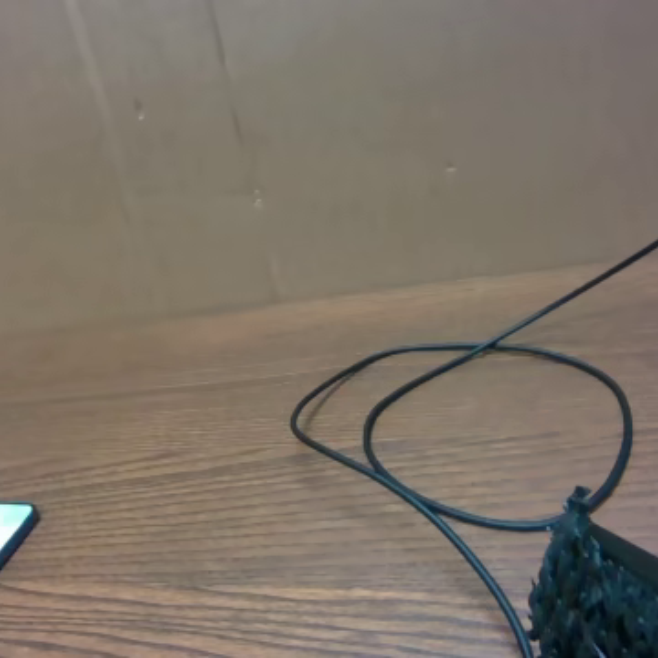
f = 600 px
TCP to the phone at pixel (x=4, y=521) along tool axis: 24 cm.
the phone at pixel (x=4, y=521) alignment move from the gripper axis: 18 cm to the left and 22 cm down.
